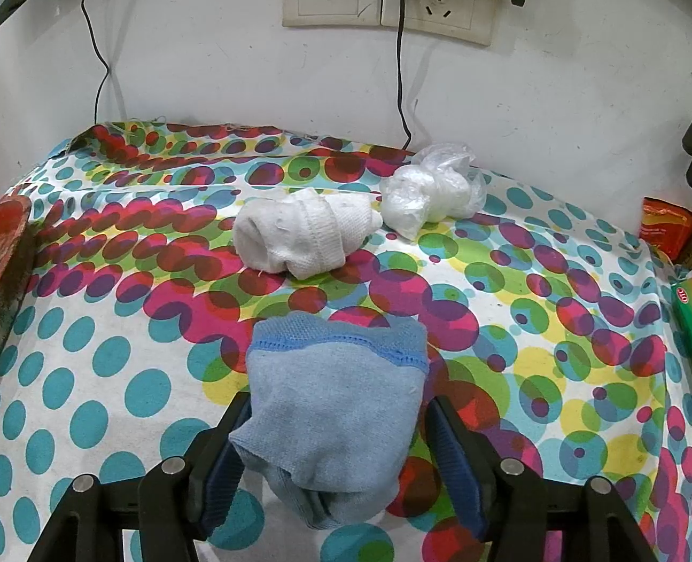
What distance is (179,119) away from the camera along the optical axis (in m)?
0.314

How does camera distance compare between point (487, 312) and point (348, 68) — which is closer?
point (487, 312)

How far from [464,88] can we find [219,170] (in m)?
0.212

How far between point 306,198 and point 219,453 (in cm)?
11.3

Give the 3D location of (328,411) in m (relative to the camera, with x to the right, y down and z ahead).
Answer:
(-0.005, 0.035, 0.083)

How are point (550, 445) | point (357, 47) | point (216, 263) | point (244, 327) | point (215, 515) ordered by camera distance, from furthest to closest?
1. point (357, 47)
2. point (216, 263)
3. point (244, 327)
4. point (550, 445)
5. point (215, 515)

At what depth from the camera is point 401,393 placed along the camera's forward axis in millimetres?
90

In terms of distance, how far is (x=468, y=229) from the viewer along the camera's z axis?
0.204 m

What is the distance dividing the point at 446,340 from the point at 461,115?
0.659ft

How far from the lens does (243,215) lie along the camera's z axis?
0.498 feet

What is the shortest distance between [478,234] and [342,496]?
0.178 m

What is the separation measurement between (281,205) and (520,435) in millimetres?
146

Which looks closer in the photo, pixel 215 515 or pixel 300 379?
pixel 215 515

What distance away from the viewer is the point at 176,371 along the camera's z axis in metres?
0.129

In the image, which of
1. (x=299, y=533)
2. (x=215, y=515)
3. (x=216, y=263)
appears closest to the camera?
(x=215, y=515)

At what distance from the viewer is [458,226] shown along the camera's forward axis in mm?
205

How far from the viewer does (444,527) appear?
8.7cm

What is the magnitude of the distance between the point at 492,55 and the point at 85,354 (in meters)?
0.337

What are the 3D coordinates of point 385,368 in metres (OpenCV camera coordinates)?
(0.012, 0.026, 0.096)

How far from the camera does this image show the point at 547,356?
0.138 meters

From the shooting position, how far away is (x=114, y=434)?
0.104 meters

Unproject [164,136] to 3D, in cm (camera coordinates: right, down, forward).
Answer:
(-19.9, -16.7, 30.1)
